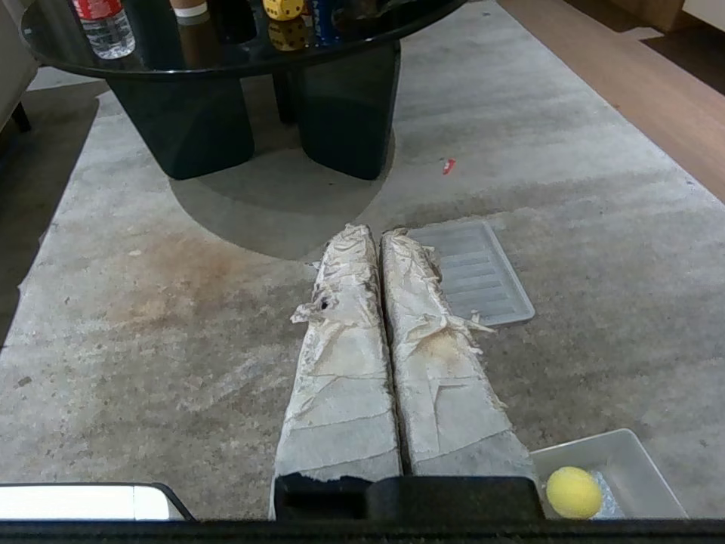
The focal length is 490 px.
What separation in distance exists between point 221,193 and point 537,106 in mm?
914

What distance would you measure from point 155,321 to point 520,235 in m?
0.765

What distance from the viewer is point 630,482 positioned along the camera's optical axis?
0.689m

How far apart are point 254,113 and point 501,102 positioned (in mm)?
730

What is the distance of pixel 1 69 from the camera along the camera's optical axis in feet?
3.981

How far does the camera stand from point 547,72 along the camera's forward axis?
154.7cm

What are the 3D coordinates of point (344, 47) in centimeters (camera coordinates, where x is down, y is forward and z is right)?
(-33.4, 72.1, -2.8)

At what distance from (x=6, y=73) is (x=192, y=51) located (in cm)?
86.4

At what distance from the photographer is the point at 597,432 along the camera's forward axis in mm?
745

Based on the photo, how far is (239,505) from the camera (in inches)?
27.02

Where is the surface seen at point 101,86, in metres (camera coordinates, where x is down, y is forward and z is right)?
(-0.656, 1.656, -0.925)

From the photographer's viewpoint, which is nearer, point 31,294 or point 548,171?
point 31,294

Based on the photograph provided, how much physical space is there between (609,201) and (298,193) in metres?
0.710

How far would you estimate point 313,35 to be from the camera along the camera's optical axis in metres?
0.761

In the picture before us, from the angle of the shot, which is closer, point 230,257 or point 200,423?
point 200,423

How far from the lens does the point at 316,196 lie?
45.91 inches

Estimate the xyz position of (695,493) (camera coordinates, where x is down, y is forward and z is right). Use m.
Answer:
(0.301, 0.681, 0.452)

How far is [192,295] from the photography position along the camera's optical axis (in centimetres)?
96.7

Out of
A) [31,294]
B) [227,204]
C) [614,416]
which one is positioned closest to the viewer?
[614,416]

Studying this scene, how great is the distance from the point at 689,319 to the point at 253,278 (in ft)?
2.654

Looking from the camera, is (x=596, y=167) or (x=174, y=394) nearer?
(x=174, y=394)

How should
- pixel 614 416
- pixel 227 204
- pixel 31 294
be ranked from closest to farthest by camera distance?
1. pixel 614 416
2. pixel 31 294
3. pixel 227 204

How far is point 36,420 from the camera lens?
0.788m
